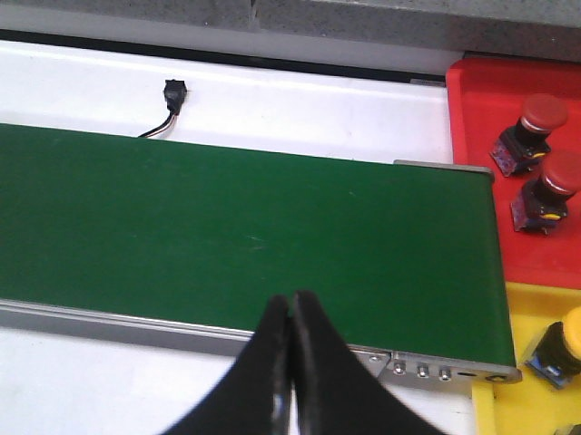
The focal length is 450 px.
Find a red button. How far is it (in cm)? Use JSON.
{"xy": [546, 112], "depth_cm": 37.3}
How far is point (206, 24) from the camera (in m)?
0.470
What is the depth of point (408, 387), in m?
0.335
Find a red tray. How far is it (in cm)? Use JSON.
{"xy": [488, 90], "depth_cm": 48.4}
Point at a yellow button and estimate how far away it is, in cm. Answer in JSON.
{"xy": [572, 321], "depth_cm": 28.5}
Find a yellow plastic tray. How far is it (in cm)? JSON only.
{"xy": [529, 407], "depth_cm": 32.5}
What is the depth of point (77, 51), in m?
0.531
